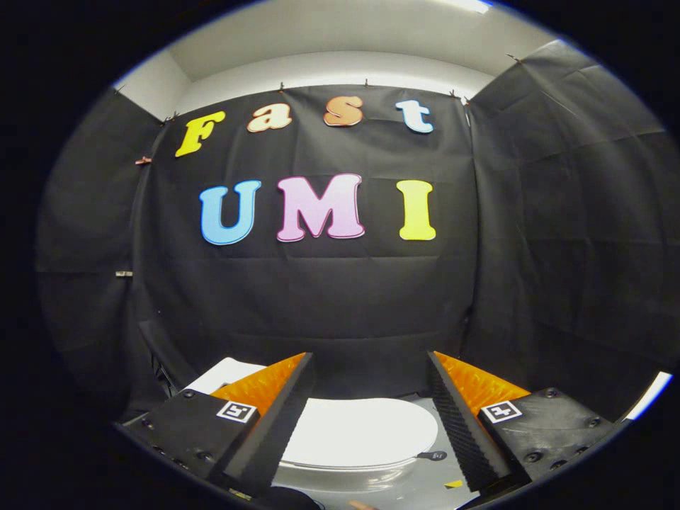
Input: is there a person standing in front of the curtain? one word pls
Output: No
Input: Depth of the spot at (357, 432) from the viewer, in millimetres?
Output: about 420 mm
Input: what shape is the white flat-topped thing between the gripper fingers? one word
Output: Oval
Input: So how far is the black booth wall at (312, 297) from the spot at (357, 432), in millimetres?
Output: about 577 mm
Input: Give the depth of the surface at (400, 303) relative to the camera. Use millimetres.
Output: about 887 mm
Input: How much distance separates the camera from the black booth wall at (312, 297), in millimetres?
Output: about 879 mm
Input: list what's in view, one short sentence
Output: Black curtains with colorful letters, two gripper fingers with square markers, a white oval object and some clips on the curtain.
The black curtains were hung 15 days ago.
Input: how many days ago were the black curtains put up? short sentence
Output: The black curtains were put up 15 days ago.
